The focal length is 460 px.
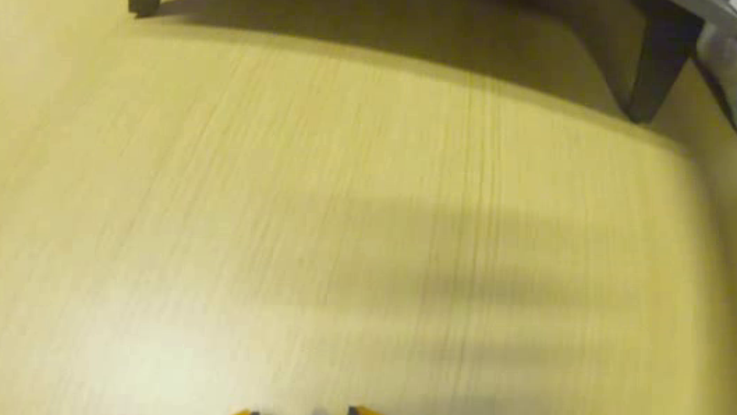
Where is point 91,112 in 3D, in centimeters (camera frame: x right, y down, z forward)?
(-13.2, -5.7, 18.9)

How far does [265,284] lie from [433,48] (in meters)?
0.173

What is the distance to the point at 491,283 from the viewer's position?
0.172 metres

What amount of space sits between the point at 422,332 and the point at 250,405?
0.223ft

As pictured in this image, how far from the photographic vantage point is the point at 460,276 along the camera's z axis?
172 mm

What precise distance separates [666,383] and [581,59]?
0.221 meters

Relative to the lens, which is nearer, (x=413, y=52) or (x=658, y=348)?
(x=658, y=348)

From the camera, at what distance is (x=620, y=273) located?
184 mm

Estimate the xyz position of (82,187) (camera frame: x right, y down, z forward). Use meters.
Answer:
(-0.121, -0.012, 0.168)

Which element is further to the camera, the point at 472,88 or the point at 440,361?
the point at 472,88

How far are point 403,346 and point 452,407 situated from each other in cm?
3.2

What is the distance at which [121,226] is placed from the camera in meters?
0.162

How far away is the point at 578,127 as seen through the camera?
22.6cm

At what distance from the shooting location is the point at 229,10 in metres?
0.238

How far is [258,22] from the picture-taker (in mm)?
233

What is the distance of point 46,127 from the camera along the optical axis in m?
0.182
